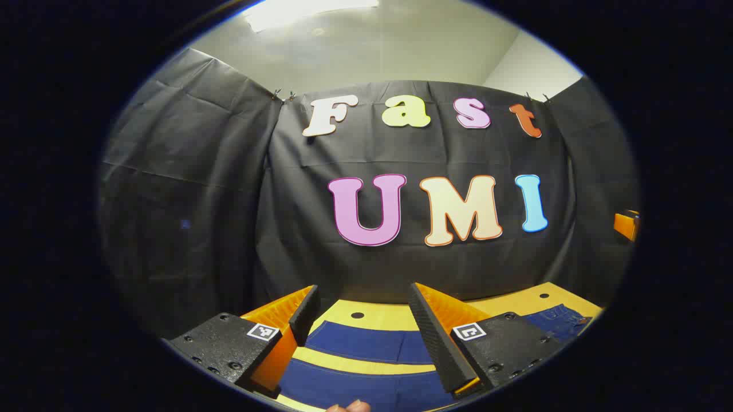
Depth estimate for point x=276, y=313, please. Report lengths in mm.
Approx. 84 millimetres.
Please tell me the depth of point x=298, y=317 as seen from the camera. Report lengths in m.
Approx. 0.088 metres.
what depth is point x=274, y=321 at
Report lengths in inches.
Approx. 3.0 inches.
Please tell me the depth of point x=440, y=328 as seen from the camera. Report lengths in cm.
Approx. 7.2 centimetres.
